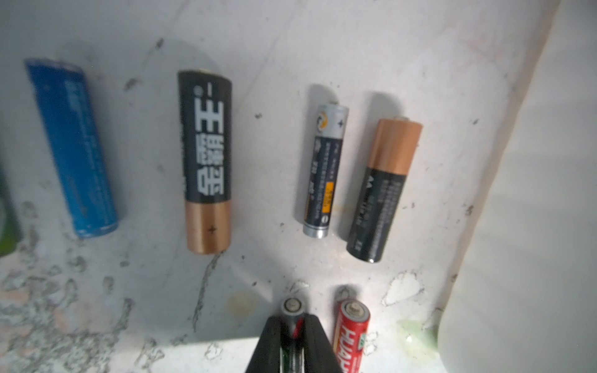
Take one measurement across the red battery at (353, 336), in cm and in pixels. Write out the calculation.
Real size ≈ 1.4 cm
Edge pixels: (334, 333), (365, 338)
Size in pixels = √((365 − 334)² + (338 − 333)²) = 31 px
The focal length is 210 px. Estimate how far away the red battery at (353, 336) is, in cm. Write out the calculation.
Distance = focal length × real size ÷ size in pixels = 210 × 1.4 ÷ 31 = 9.5 cm
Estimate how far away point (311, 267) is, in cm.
8.9
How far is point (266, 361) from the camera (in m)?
0.066
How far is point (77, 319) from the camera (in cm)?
7.8
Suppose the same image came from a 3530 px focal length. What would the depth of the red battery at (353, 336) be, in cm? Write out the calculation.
Distance = focal length × real size ÷ size in pixels = 3530 × 1.4 ÷ 31 = 159.4 cm
